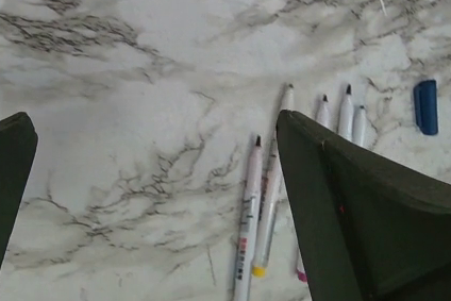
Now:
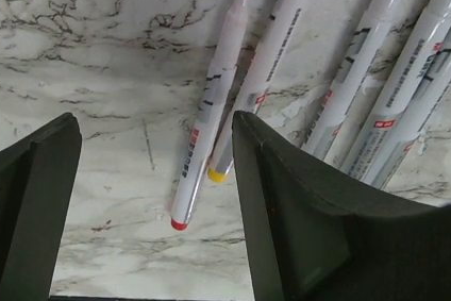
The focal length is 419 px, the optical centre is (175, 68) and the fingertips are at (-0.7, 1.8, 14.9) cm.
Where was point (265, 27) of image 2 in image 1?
[270, 162]
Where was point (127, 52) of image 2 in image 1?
[196, 197]
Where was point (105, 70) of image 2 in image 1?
[184, 214]
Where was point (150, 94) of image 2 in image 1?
[210, 223]
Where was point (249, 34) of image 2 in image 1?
[262, 169]
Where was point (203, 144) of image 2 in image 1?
[250, 248]
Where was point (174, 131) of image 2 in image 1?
[226, 248]
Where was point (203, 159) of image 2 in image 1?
[250, 260]
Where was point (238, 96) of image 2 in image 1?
[263, 208]
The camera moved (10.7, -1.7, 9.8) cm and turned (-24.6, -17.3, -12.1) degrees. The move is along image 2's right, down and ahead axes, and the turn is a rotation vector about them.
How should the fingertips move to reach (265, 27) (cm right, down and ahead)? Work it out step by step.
In image 1: (270, 162)
Lens distortion: small
Without the rotation = (270, 162) rotated by (24.6, 17.3, 12.1) degrees = (411, 14)
Parallax in x = 411 - 265 = 146 px
Pixels from centre = 411 - 175 = 236 px
Depth = (focal length * move right - pixels from centre * move ahead) / parallax = (419 * 10.7 - 236 * 9.8) / 146 = (4483.3 - 2312.8) / 146 = 2170.5 / 146 = 14.9 cm
Right of the camera = (x - centre x) * depth / focal length = (265 - 175) * 14.9 / 419 = 3.2 cm
Down from the camera = (y - centre y) * depth / focal length = (27 - 68) * 14.9 / 419 = -1.5 cm
From the fingertips = (right, down, depth) - fingertips = (3.2, -1.5, 14.9) - (-0.7, 1.8, 14.9) = (3.9, -3.3, 0.0) cm
Between the fingers? no
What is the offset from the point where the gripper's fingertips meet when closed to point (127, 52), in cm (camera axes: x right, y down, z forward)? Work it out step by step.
In image 1: (196, 197)
Lens distortion: small
Without the rotation = (196, 197) rotated by (24.6, 17.3, 12.1) degrees = (317, 30)
Parallax in x = 317 - 127 = 190 px
Pixels from centre = 317 - 175 = 142 px
Depth = (focal length * move right - pixels from centre * move ahead) / parallax = (419 * 10.7 - 142 * 9.8) / 190 = (4483.3 - 1391.6) / 190 = 3091.7 / 190 = 16.3 cm
Right of the camera = (x - centre x) * depth / focal length = (127 - 175) * 16.3 / 419 = -1.9 cm
Down from the camera = (y - centre y) * depth / focal length = (52 - 68) * 16.3 / 419 = -0.6 cm
From the fingertips = (right, down, depth) - fingertips = (-1.9, -0.6, 16.3) - (-0.7, 1.8, 14.9) = (-1.2, -2.4, 1.4) cm
Between the fingers? no
